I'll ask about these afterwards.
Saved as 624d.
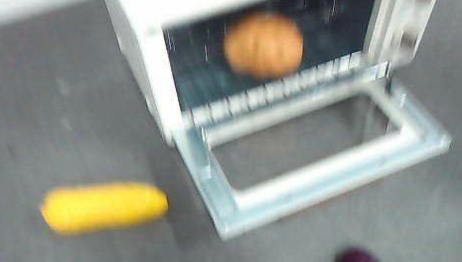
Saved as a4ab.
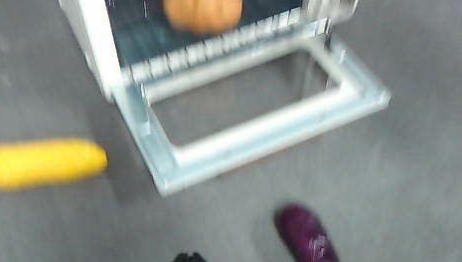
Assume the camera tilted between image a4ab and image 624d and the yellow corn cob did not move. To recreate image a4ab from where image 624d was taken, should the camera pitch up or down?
down

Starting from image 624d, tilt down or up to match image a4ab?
down

